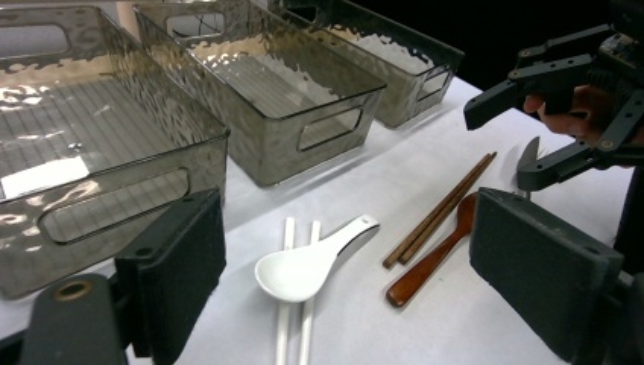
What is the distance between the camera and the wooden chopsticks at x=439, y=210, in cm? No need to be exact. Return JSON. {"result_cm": 33}
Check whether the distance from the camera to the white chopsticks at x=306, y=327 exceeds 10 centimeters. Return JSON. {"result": true}
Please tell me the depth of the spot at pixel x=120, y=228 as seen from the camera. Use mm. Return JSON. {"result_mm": 213}
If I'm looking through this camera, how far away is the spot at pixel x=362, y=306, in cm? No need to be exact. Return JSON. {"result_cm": 24}
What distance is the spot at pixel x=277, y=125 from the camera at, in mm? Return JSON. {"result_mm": 258}
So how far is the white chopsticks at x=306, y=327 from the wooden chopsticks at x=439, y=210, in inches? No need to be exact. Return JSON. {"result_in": 7}
